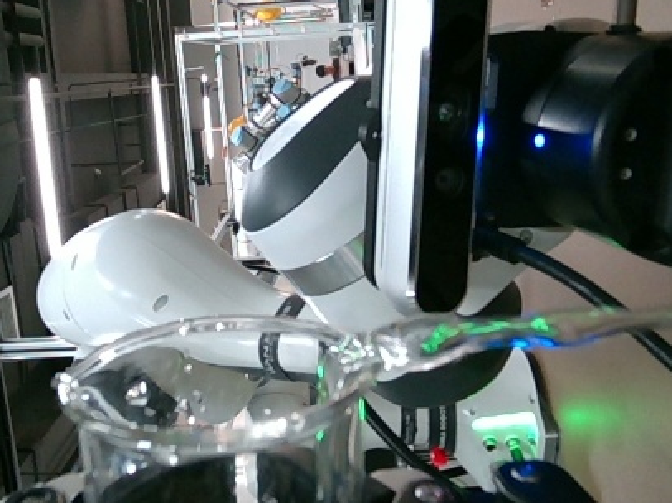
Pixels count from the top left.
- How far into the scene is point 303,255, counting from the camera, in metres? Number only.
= 0.336
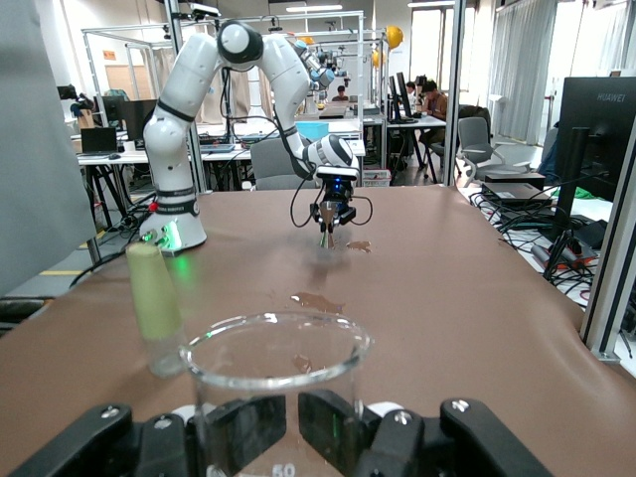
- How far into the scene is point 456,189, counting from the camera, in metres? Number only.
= 1.711
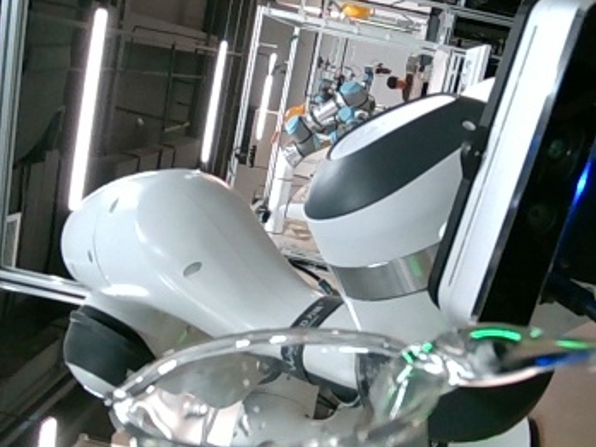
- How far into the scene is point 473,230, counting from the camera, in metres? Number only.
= 0.241
